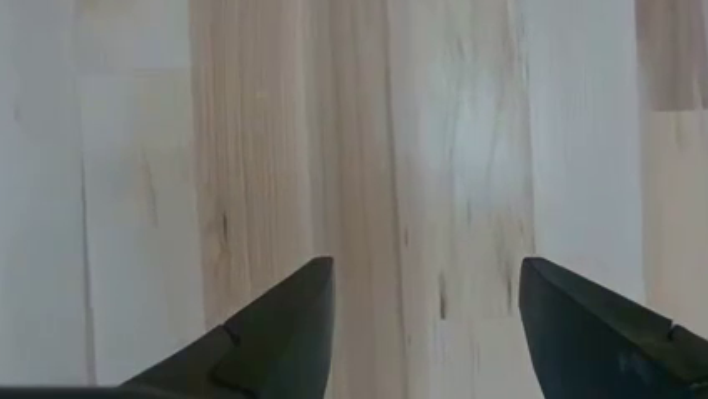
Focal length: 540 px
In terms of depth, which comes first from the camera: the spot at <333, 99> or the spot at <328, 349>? the spot at <328, 349>
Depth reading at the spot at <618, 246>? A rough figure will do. about 21 centimeters
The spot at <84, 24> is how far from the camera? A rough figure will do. about 21 centimeters
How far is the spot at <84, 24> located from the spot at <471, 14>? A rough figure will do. about 15 centimeters
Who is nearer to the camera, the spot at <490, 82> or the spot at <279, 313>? the spot at <279, 313>
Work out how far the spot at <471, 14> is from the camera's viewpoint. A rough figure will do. about 21 centimeters
